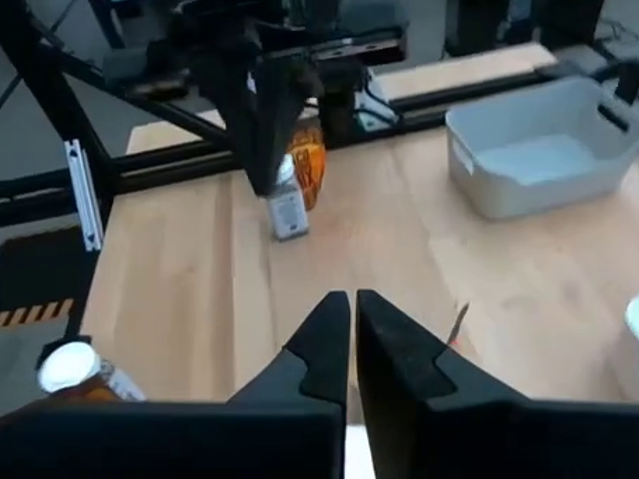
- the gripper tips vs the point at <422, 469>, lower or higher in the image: higher
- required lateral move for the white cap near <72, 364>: left
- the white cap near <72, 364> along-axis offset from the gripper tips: 8.1 in
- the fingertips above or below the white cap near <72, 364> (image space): above
